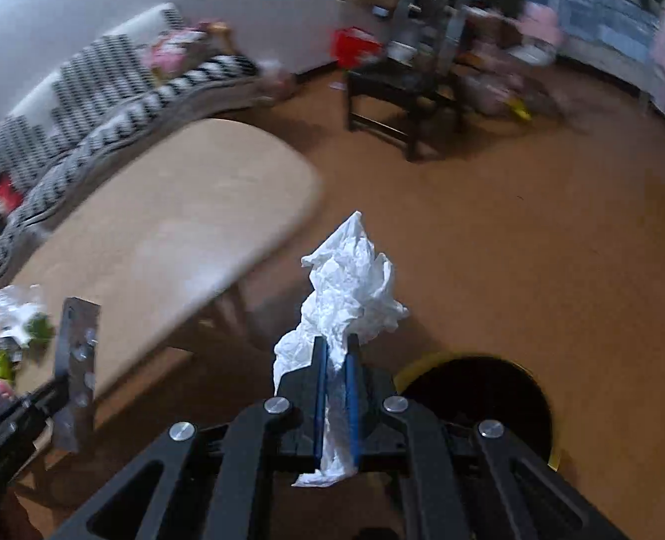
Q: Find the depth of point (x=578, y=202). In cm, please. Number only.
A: 78
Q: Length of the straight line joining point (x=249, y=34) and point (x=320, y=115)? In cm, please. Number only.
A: 79
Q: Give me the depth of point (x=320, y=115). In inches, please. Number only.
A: 57
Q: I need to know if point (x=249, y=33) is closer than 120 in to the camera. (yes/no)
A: Yes
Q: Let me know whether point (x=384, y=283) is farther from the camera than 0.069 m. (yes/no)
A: Yes
